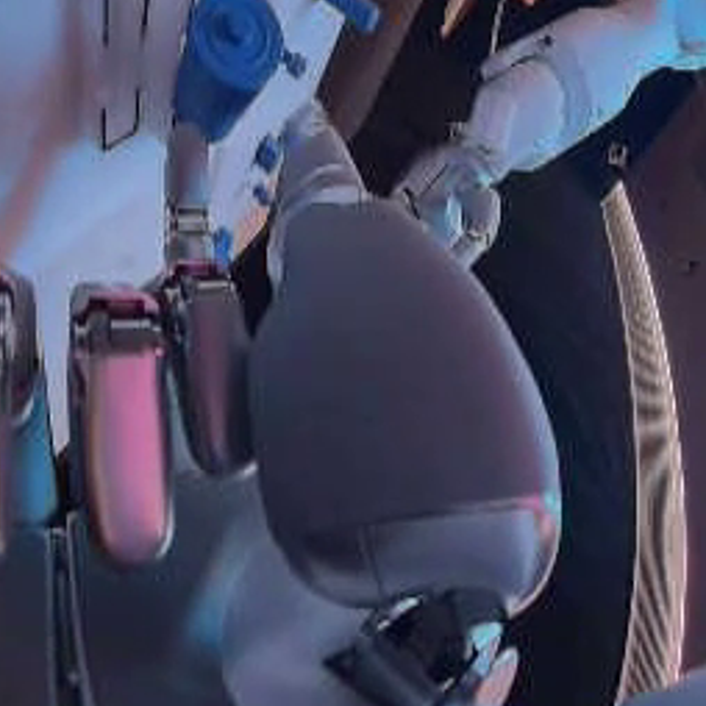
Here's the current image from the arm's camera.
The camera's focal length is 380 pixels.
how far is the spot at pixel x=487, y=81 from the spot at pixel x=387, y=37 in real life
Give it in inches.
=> about 8.9 in
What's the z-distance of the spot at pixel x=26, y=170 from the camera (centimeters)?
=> about 9.2 cm
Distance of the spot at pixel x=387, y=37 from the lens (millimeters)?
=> about 500 mm
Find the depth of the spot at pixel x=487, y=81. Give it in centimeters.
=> about 36.2 cm
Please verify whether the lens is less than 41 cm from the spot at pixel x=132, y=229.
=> yes
